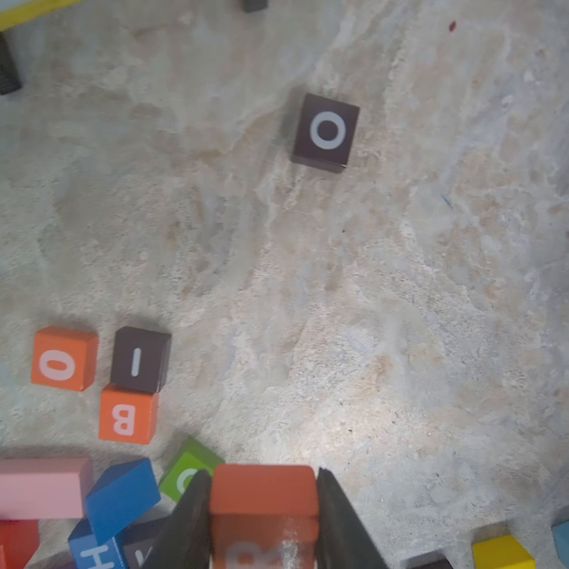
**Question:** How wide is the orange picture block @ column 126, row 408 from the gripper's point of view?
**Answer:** The orange picture block @ column 126, row 408: about 0.032 metres.

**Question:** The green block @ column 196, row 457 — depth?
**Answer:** That's 0.189 metres.

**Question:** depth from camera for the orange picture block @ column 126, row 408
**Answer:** 0.181 metres from the camera.

